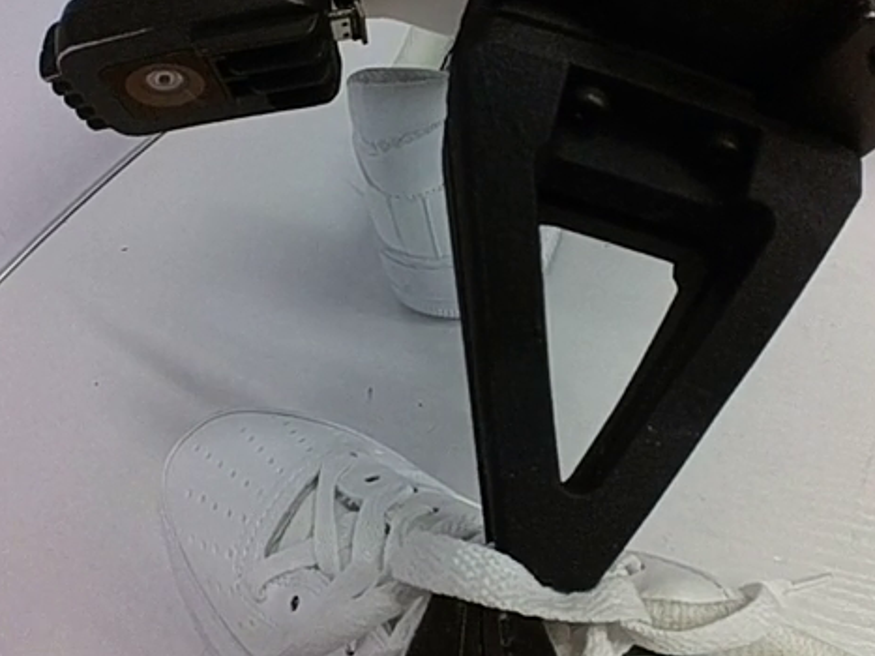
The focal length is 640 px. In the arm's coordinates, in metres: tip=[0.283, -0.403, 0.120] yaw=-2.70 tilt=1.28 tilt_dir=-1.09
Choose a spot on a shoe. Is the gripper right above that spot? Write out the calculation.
Shoe: at (398, 104)
Spot straight below the gripper: (490, 592)
Gap right in the image ≈ -0.032 m
Gap up in the image ≈ 0.168 m
Image right, in the arm's axes = (cos(yaw), sin(yaw)) = (cos(-2.70), sin(-2.70)) = (-0.904, -0.427)
Image up, in the arm's axes = (-sin(yaw), cos(yaw)) = (0.427, -0.904)
Move = gap right * image right + gap up * image up = -0.032 * (-0.904, -0.427) + 0.168 * (0.427, -0.904) = (0.101, -0.138) m
Goal = tip + move = (0.283, -0.403) + (0.101, -0.138) = (0.384, -0.541) m
Length of the move = sqrt(0.101^2 + (-0.138)^2) = 0.171 m
Lined up (within 0.02 m)? 0.171 >= 0.02, so no
